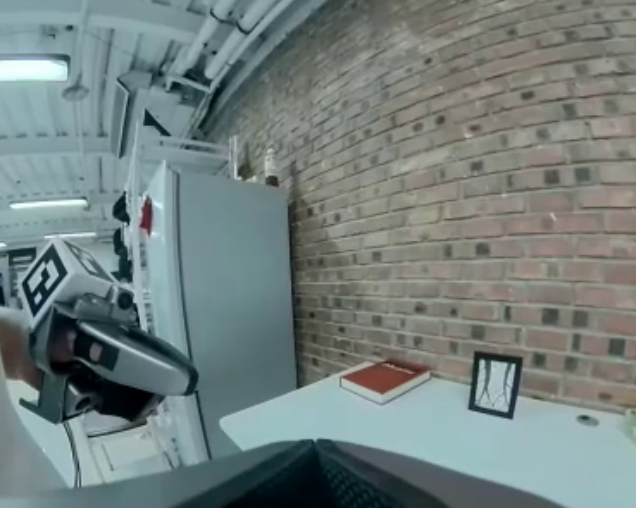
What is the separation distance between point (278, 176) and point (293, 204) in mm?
222

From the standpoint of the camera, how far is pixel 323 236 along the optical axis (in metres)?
1.155

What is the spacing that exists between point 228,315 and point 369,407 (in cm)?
64.4

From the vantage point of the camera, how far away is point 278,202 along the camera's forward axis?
1.201 m

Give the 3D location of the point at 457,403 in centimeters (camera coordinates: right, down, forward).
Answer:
(36.9, 37.2, 54.9)

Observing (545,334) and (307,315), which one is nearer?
(545,334)

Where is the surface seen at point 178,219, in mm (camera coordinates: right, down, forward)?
(-494, -139, 889)

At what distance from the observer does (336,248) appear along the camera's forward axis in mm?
1090

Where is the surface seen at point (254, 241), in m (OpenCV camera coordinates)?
(-0.265, -0.055, 1.092)

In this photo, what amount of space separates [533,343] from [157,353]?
80.1 centimetres

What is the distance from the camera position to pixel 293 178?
132.0cm

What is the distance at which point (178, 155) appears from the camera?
1505 millimetres

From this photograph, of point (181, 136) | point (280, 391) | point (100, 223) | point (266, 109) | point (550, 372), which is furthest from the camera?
point (100, 223)

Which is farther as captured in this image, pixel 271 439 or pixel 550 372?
pixel 550 372

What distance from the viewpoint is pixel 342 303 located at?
105.7 centimetres

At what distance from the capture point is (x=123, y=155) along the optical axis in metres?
2.629

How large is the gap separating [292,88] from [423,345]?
141.2cm

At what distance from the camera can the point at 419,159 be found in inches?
32.77

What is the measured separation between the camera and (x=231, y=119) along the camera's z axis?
1.927m

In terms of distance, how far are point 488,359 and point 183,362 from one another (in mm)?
618

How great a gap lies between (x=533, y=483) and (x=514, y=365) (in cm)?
26.4

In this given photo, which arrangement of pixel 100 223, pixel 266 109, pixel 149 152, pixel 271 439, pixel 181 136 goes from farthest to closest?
1. pixel 100 223
2. pixel 181 136
3. pixel 266 109
4. pixel 149 152
5. pixel 271 439

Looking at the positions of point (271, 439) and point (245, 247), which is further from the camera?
point (245, 247)
